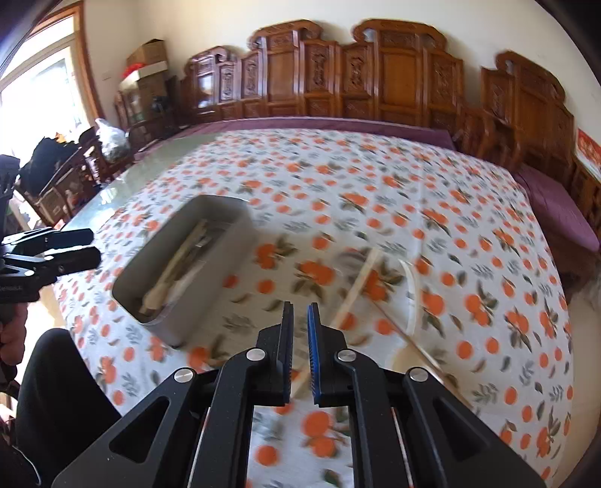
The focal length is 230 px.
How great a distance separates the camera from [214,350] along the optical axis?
218 millimetres

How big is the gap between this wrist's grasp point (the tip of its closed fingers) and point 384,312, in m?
0.137

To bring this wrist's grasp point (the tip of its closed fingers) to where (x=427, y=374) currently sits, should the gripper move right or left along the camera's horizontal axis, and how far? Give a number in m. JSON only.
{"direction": "right", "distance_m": 0.044}

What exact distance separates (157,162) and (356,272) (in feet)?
2.679

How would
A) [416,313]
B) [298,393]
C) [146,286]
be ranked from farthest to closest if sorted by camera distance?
[146,286] > [416,313] > [298,393]

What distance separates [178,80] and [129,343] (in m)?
2.207

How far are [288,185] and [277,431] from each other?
0.390 metres

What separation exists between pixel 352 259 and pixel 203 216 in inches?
9.80

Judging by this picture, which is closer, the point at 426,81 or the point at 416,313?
the point at 416,313

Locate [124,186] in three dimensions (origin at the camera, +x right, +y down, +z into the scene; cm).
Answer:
(-60.1, -23.1, 60.5)

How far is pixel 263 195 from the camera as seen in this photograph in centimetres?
41.1

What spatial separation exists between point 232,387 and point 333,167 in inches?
18.27

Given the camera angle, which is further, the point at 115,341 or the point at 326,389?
the point at 115,341

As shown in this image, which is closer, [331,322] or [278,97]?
[331,322]

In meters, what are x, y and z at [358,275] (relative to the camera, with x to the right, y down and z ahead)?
(0.069, 0.026, 0.266)

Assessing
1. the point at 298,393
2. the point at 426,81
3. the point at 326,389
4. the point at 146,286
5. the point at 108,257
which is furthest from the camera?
the point at 426,81

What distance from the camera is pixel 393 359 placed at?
0.633 ft

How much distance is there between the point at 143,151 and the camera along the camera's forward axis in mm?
1291

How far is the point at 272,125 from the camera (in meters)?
1.130

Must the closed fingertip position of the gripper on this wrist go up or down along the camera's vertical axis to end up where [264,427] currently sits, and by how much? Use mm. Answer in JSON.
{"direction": "down", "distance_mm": 118}

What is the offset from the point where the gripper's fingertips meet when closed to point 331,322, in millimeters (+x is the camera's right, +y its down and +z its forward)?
(33, 34, 100)

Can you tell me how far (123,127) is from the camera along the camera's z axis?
133.8 centimetres

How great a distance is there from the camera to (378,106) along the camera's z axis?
3.322ft

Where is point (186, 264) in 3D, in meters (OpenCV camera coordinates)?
(-0.159, 0.016, 0.300)

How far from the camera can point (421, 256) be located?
0.898 feet

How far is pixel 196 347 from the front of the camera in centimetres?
22.1

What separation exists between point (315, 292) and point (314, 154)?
38.1 centimetres
